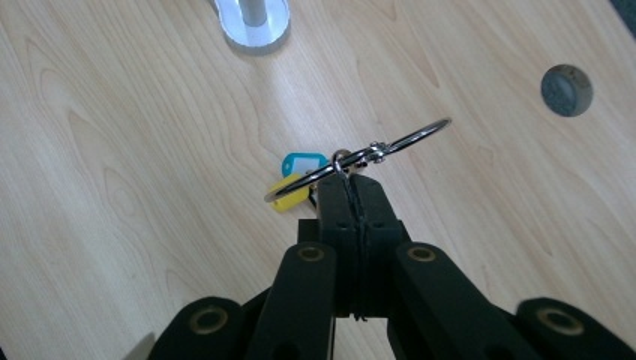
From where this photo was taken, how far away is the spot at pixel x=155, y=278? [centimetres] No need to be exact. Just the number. 26
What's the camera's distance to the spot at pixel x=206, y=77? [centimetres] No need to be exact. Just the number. 27
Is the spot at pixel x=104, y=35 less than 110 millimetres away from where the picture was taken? no
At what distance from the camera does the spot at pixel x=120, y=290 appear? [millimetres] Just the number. 254
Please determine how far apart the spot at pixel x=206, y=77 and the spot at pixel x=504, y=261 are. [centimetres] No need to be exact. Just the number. 30
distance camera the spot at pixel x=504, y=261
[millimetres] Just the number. 278
